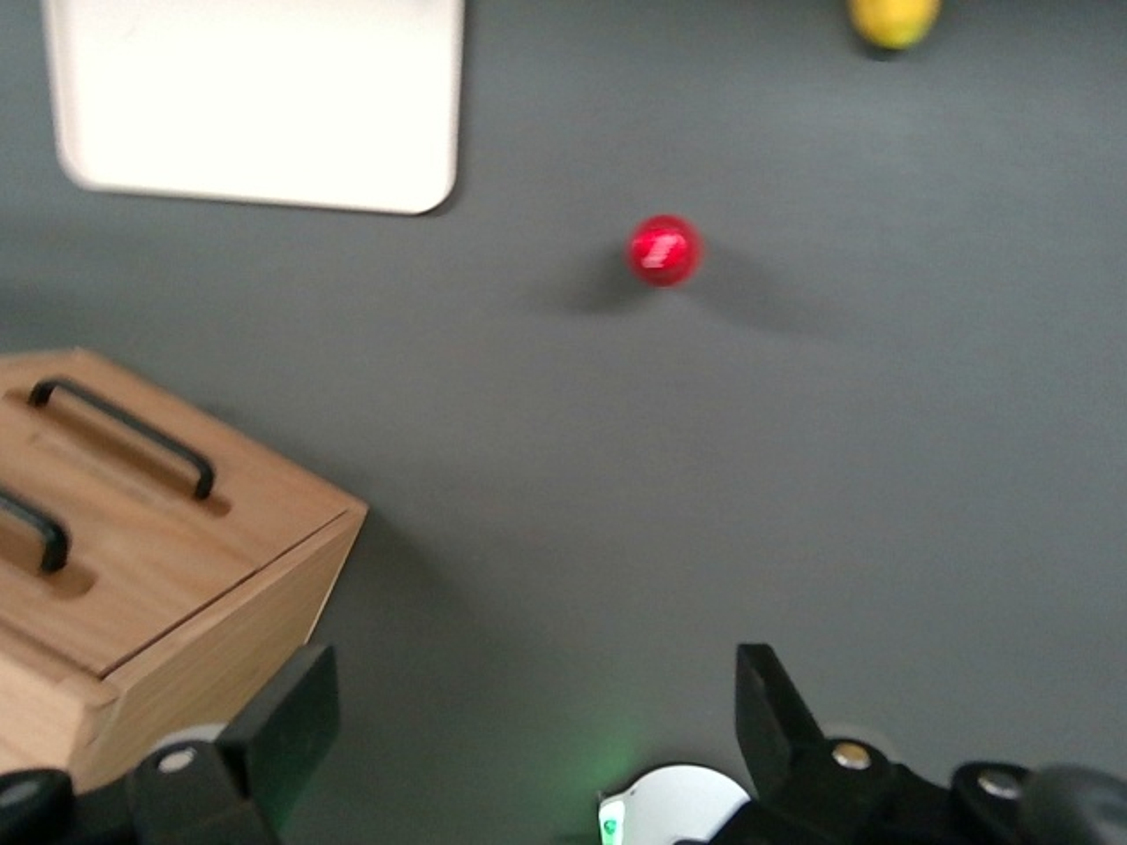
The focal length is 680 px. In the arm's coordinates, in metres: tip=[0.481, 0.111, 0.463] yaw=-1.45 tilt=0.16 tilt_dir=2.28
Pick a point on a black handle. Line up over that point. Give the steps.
Black handle: at (57, 544)
Going straight down, the gripper lands at: (630, 369)
Gap right in the image ≈ -0.339 m
Gap up in the image ≈ -0.069 m
Image right, in the arm's axes = (cos(yaw), sin(yaw)) = (cos(-1.45), sin(-1.45)) = (0.121, -0.993)
Image up, in the arm's axes = (-sin(yaw), cos(yaw)) = (0.993, 0.121)
Move = gap right · image right + gap up · image up = -0.339 · (0.121, -0.993) + (-0.069) · (0.993, 0.121) = (-0.110, 0.328) m
Goal = tip + move = (0.481, 0.111) + (-0.110, 0.328) = (0.371, 0.439) m
Distance to move = √((-0.110)² + 0.328²) = 0.346 m
Already lined up (within 0.02 m)? 0.346 ≥ 0.02, so no
